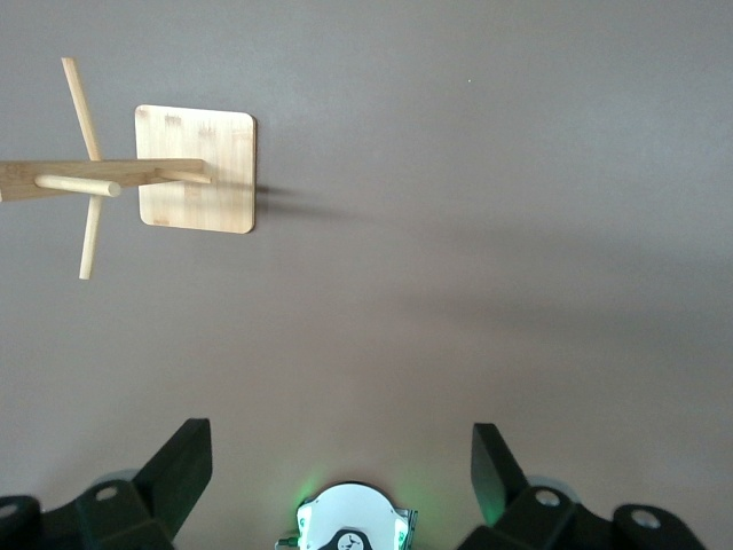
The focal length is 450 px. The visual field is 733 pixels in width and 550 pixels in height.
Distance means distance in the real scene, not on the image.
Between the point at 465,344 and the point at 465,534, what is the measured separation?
35.3 cm

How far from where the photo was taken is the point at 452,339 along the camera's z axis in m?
0.660

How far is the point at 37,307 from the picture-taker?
26.74 inches

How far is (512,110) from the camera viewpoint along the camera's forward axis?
572 mm

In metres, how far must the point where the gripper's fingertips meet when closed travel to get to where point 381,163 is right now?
0.486

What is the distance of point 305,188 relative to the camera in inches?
24.07

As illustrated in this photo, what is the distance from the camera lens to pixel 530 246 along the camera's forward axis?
61.8cm

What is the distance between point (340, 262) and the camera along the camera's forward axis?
2.090ft

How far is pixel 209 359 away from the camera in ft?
2.258

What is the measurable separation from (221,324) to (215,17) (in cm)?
41.7

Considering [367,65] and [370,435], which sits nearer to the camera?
[367,65]

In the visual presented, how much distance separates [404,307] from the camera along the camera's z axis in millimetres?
650

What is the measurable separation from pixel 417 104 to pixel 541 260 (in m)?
0.273

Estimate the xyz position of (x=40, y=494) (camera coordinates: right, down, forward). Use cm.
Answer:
(-57.9, 37.7, 77.5)

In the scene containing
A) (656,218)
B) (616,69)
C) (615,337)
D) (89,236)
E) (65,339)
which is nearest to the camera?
(89,236)

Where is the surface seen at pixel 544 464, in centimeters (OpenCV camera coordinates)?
(28.1, 29.7, 71.0)

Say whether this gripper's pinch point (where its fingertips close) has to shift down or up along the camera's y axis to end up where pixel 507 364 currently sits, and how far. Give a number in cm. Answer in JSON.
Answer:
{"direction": "down", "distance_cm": 6.6}

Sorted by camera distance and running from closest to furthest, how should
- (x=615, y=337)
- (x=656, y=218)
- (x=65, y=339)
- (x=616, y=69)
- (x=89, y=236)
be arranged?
(x=89, y=236) < (x=616, y=69) < (x=656, y=218) < (x=615, y=337) < (x=65, y=339)

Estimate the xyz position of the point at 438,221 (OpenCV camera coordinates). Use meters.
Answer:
(0.094, -0.081, 0.615)

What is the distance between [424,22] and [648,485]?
0.774m

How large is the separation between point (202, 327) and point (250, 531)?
386mm

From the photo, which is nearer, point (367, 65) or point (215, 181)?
point (367, 65)

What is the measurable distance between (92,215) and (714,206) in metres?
0.739

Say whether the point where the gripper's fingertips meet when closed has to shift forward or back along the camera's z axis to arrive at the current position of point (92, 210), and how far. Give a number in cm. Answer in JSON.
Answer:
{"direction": "forward", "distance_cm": 23.0}

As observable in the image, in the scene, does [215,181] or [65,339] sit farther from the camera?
[65,339]

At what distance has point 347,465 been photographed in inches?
28.66

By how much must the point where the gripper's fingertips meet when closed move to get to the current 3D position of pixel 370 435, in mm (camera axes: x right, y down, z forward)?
(11, 188, 547)
